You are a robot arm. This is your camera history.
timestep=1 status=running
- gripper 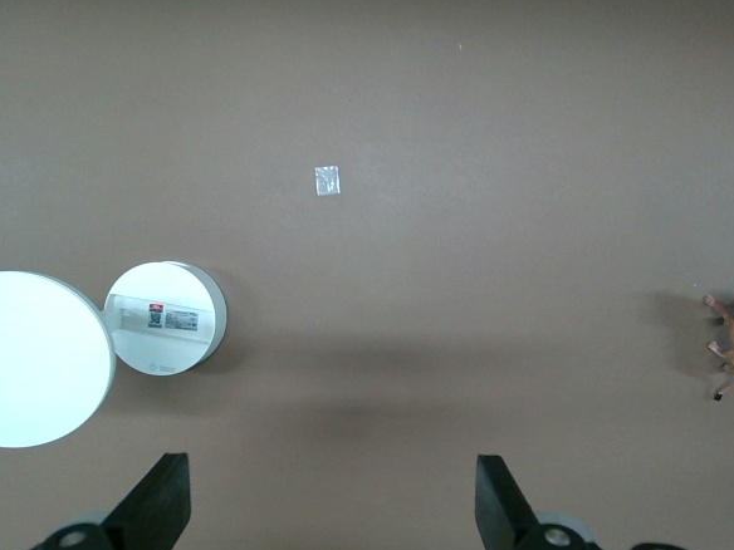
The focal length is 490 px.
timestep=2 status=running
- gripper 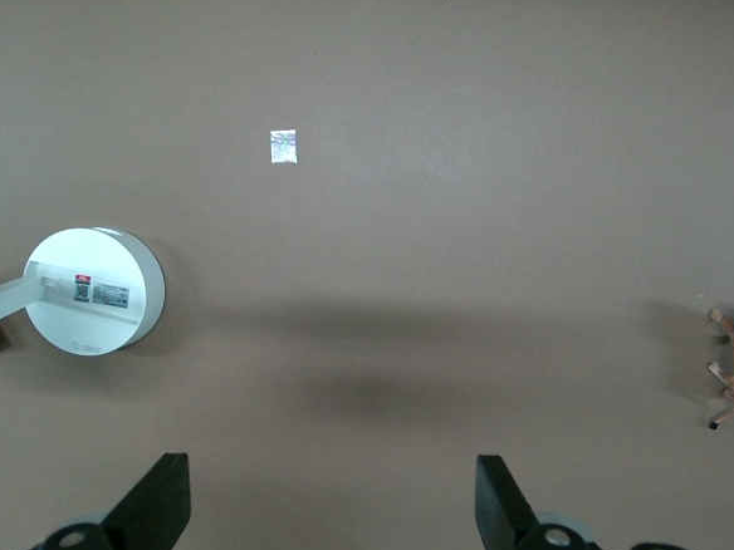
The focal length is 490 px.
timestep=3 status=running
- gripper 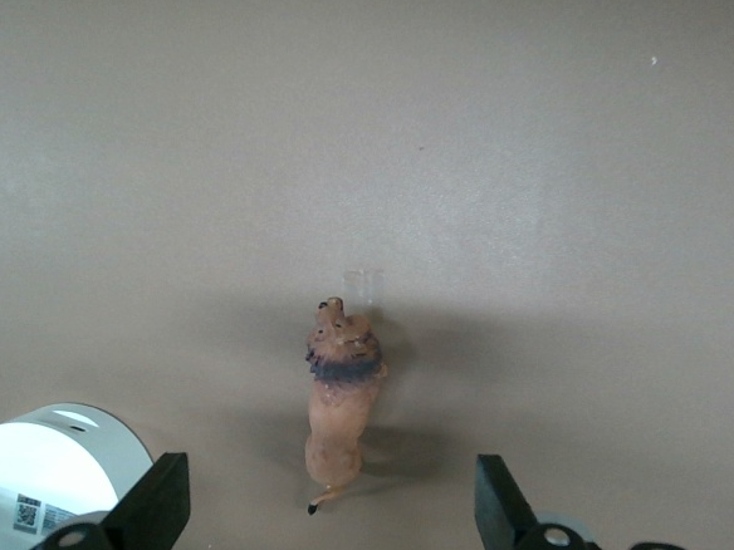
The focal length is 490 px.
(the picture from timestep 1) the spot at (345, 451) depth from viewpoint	52.6 cm.
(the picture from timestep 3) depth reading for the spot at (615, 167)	25.5 cm.
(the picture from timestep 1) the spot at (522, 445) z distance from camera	52.1 cm.
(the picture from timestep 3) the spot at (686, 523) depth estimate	25.4 cm.
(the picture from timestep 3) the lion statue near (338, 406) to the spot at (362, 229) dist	10.0 cm.
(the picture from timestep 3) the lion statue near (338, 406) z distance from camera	21.8 cm.
